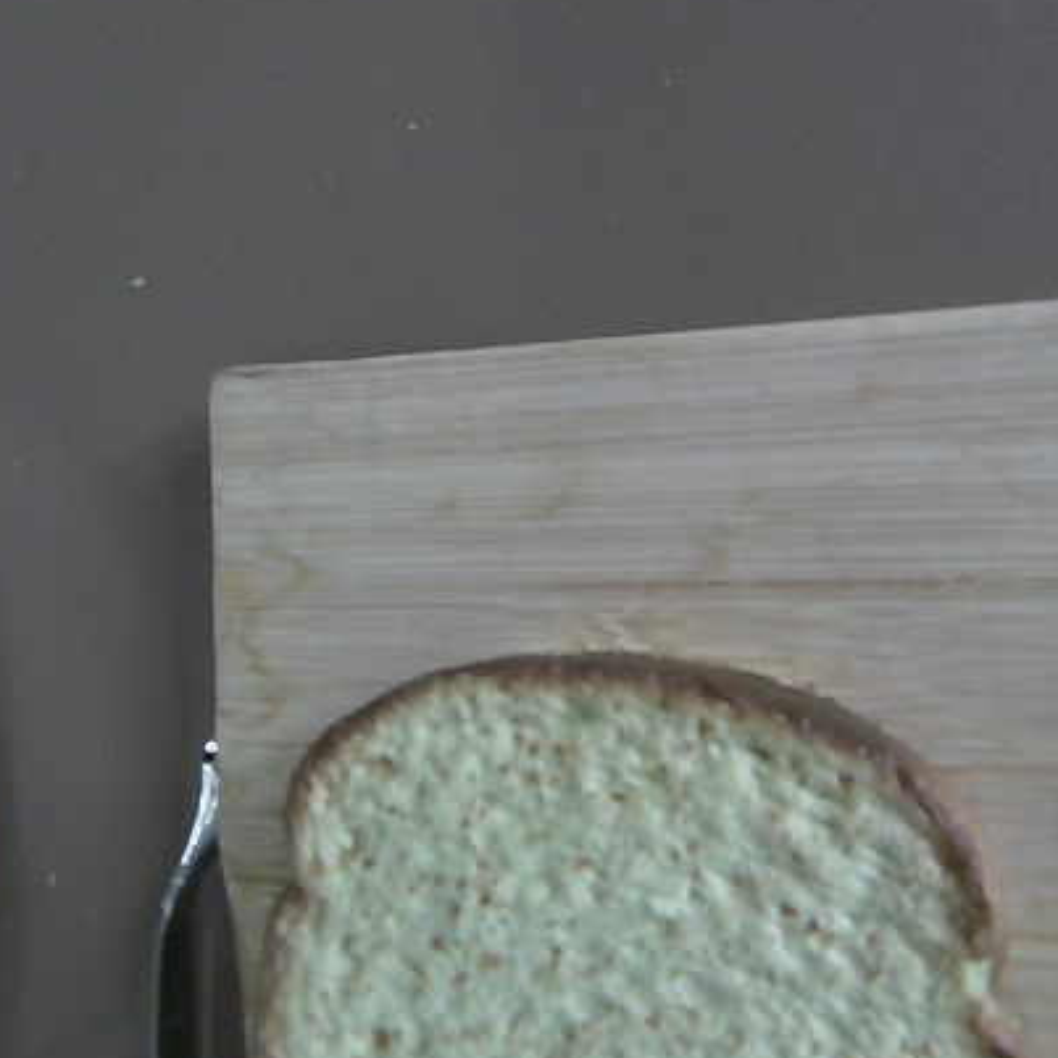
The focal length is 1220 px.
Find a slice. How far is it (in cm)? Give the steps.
Pixel: (596, 872)
Opposite edges: (298, 876), (980, 876)
Apparent size = 980 − 298 = 682 px
Real size ≈ 9.6 cm
Distance = focal length × real size ÷ apparent size = 1220 × 9.6 ÷ 682 = 17.2 cm
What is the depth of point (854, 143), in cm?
19.6
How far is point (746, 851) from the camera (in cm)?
15.8
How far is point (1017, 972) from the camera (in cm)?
16.6
